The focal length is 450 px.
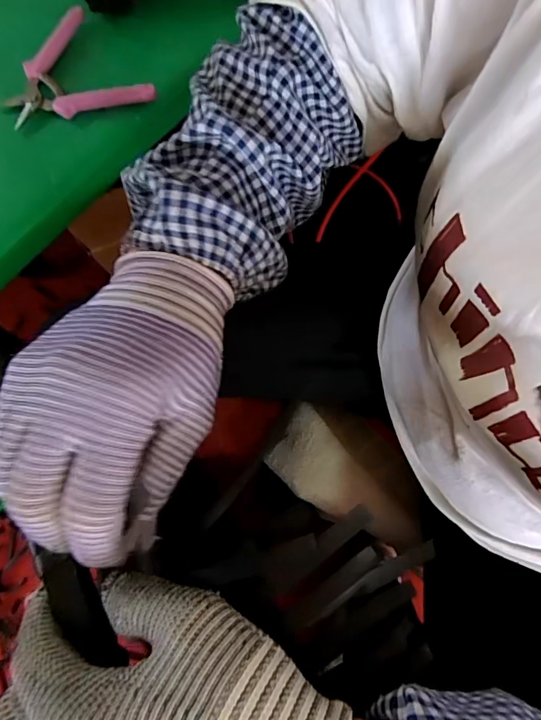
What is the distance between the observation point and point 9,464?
18.1 cm

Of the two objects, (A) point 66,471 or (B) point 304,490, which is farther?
(B) point 304,490

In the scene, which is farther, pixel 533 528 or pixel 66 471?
pixel 533 528

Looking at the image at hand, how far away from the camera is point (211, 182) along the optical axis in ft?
0.783

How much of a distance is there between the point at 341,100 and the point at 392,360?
20.0cm

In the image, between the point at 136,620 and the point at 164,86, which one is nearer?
the point at 136,620

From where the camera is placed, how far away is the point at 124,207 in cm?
80.1

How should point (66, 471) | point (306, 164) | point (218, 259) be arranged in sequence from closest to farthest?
point (66, 471) → point (218, 259) → point (306, 164)

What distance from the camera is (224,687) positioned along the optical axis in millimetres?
162

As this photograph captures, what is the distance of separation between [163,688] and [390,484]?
15.43 inches

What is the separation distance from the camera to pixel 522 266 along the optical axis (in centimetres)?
20.3

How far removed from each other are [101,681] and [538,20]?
0.315 meters

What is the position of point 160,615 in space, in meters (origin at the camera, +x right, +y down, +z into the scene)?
(-0.041, 0.100, 0.182)

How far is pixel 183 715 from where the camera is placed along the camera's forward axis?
16.0cm

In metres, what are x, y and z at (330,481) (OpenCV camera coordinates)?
(0.078, 0.147, 0.536)

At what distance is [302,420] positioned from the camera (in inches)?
22.88

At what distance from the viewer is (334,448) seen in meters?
0.546

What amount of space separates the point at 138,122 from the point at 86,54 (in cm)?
9.5

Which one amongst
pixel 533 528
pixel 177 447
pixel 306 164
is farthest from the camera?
pixel 533 528

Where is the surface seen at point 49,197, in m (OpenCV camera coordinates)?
(-0.201, -0.152, 0.451)

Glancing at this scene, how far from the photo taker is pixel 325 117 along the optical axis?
276mm

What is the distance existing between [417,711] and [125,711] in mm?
104

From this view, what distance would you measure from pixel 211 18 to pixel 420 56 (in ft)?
1.109
